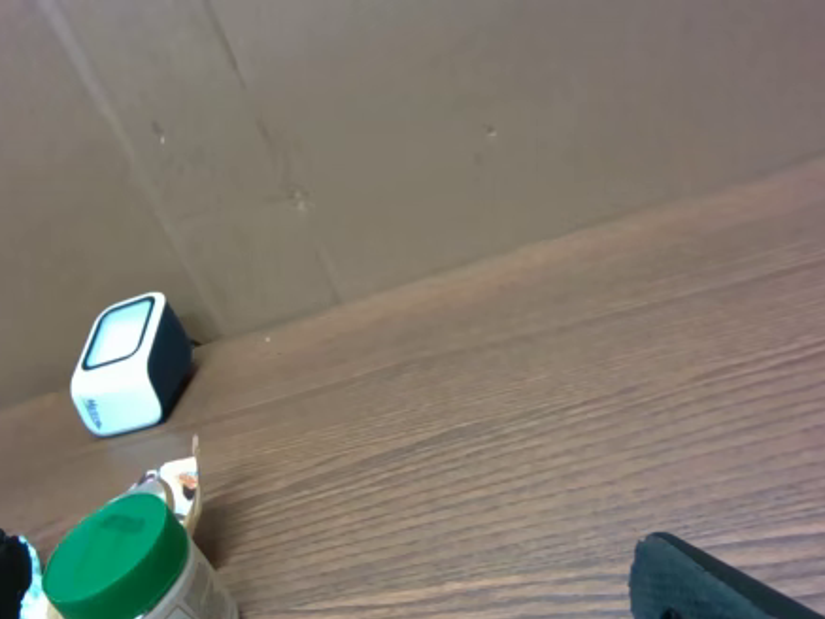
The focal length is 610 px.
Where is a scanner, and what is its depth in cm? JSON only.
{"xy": [129, 359], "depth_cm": 56.9}
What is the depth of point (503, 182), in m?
0.572
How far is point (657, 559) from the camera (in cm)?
8.8
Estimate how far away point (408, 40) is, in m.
0.524
